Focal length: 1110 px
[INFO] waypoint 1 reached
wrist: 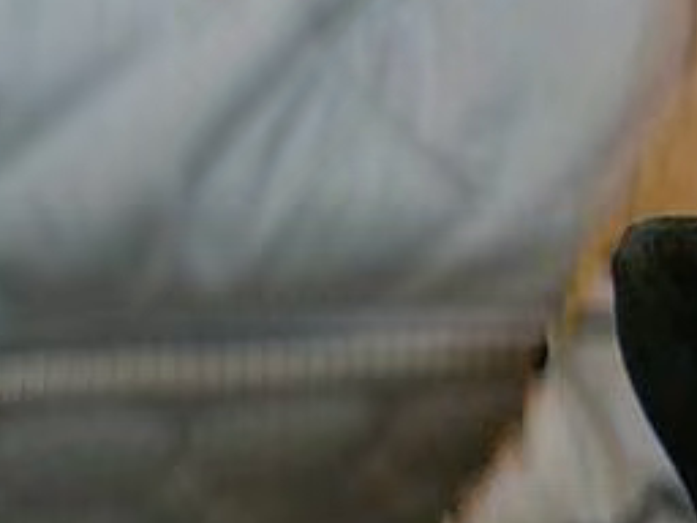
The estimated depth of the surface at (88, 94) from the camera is 288 mm.
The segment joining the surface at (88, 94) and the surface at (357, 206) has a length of 83 mm.
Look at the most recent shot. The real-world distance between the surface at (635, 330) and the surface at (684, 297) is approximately 11 mm.
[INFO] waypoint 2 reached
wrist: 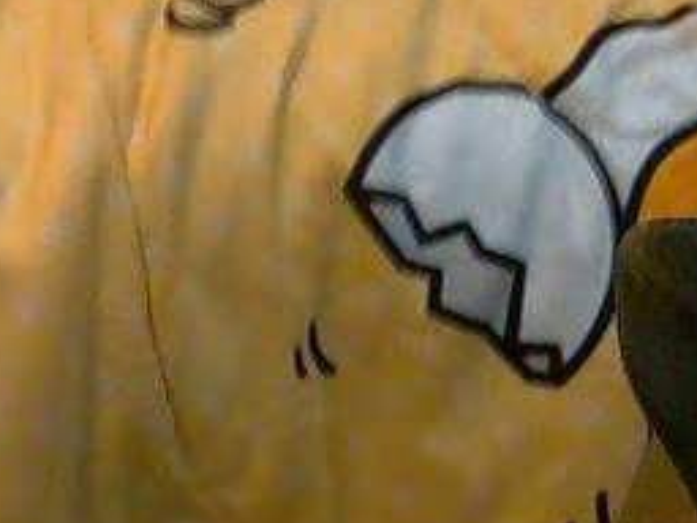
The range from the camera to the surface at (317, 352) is 413 mm.
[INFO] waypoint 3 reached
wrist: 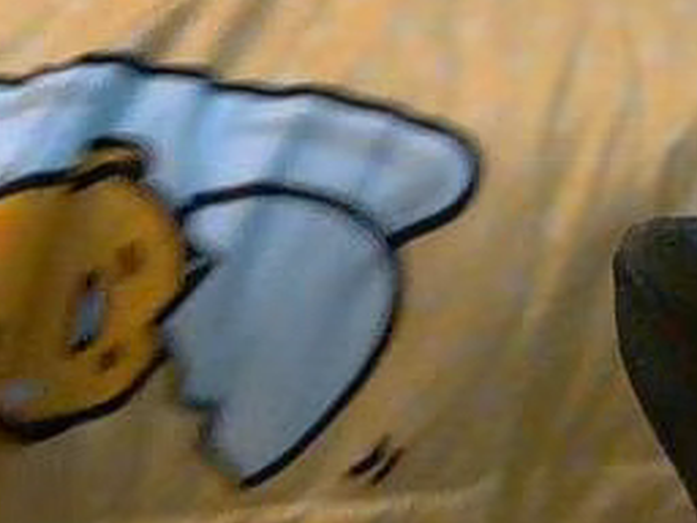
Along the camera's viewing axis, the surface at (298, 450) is 415 mm out.
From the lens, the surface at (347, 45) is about 409 mm away.
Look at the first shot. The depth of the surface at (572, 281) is 342 mm.
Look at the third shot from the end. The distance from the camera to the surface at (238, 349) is 341 mm.
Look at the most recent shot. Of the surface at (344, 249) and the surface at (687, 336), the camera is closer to the surface at (687, 336).
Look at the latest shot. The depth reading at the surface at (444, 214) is 398 mm.
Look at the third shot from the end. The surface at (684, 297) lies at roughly 98 mm from the camera.
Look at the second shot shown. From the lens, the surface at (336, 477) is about 430 mm away.
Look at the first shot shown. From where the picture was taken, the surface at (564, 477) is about 336 mm away.
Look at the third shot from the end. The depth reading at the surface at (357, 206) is 317 mm.
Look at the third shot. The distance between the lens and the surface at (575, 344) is 422 mm.
